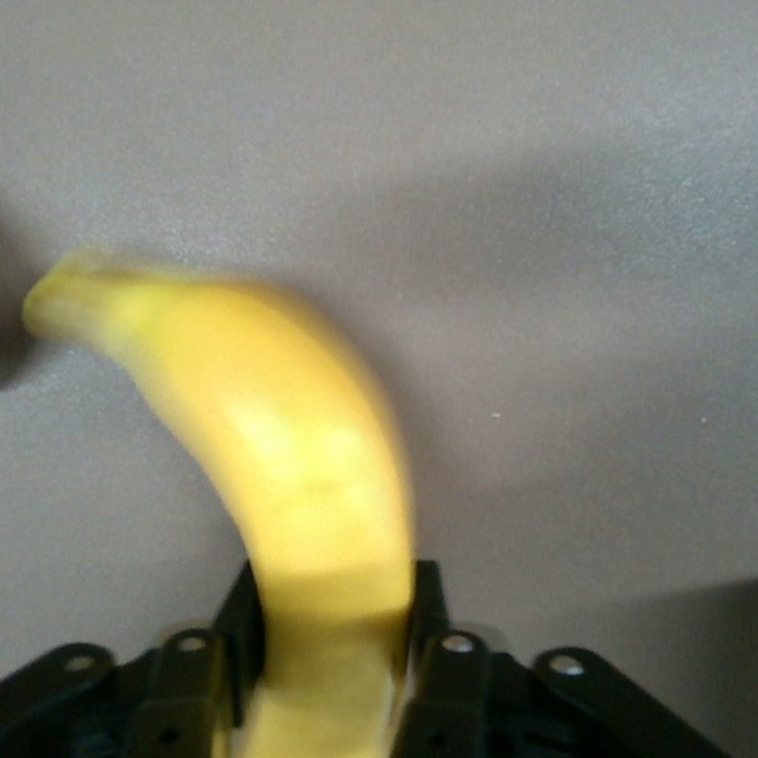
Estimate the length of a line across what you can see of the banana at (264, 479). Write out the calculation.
True span ≈ 12.3 cm
Edges: (159, 267), (390, 730)
Span in pixels = sqrt((390 - 159)^2 + (730 - 267)^2) = 517 px
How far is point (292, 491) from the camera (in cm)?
12.5
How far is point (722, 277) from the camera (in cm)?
15.1
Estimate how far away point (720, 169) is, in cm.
14.6
